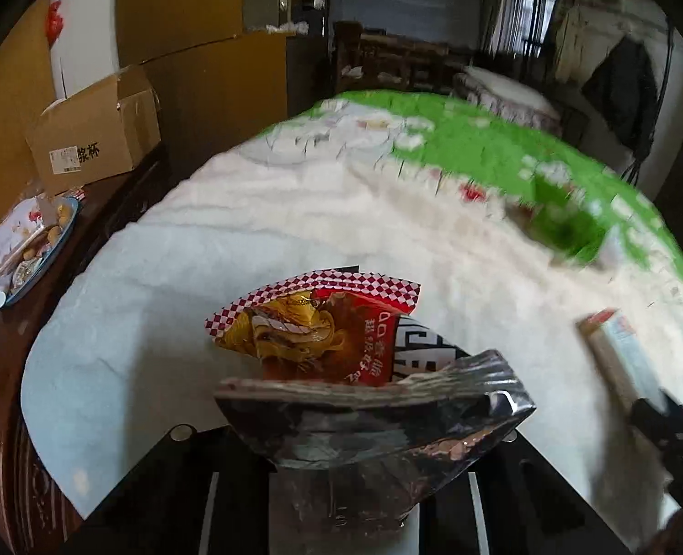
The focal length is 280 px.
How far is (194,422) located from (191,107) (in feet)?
2.736

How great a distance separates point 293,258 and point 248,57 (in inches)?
28.09

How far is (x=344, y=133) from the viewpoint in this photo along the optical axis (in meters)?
0.310

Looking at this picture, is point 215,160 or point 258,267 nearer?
point 258,267

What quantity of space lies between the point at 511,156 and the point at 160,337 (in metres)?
0.461

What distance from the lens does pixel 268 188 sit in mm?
224

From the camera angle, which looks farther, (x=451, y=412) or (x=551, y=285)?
(x=551, y=285)

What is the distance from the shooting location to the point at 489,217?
0.714 feet

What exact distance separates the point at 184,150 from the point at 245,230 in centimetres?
75.4

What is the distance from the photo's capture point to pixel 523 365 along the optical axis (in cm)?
13.3

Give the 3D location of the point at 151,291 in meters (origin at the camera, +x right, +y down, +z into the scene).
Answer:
(-0.122, 0.008, 0.151)

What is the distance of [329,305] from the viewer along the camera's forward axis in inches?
4.16

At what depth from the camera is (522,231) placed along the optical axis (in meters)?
0.211

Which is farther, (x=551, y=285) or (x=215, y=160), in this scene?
(x=215, y=160)

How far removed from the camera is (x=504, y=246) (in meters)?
0.187

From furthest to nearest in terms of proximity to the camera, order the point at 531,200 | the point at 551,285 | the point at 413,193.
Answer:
the point at 531,200, the point at 413,193, the point at 551,285

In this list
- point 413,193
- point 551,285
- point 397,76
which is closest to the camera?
point 551,285

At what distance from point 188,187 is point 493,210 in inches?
11.37

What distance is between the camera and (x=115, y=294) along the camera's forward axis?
147 millimetres

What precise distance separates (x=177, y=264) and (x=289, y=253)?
0.258 ft

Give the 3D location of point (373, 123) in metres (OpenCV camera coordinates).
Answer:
(0.044, -0.214, 0.348)

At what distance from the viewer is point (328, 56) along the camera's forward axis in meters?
1.407

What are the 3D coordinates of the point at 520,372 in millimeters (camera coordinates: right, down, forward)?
(102, 53, 130)
